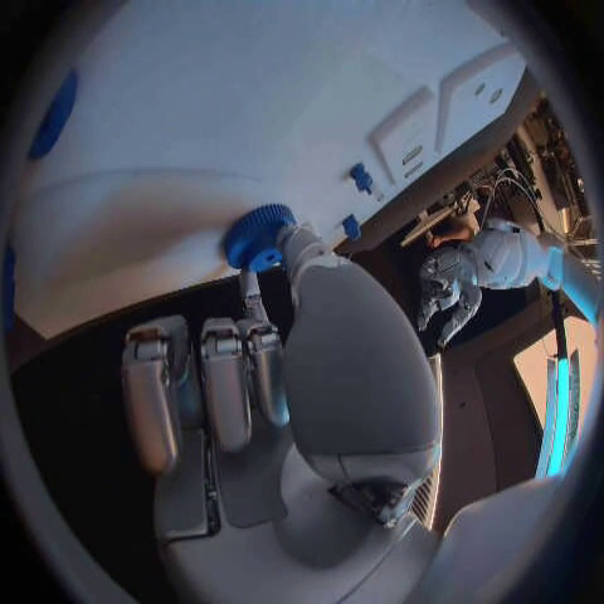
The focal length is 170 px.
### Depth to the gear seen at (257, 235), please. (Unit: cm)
12 centimetres

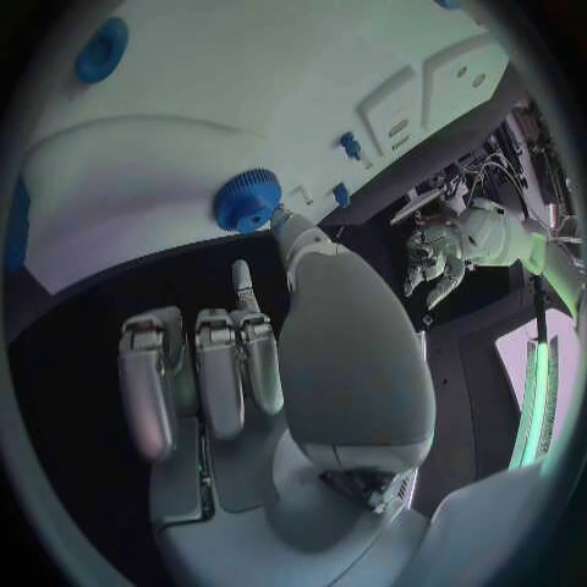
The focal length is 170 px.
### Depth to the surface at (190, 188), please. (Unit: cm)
9 centimetres

